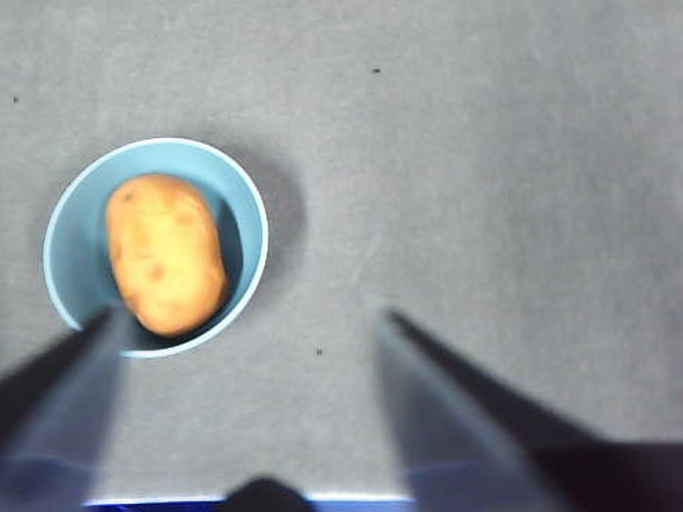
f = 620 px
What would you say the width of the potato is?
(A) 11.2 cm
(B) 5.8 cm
(B)
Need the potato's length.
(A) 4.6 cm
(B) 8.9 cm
(B)
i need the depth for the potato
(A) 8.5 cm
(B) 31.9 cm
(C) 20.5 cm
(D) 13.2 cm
(B)
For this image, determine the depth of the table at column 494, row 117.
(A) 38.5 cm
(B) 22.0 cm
(A)
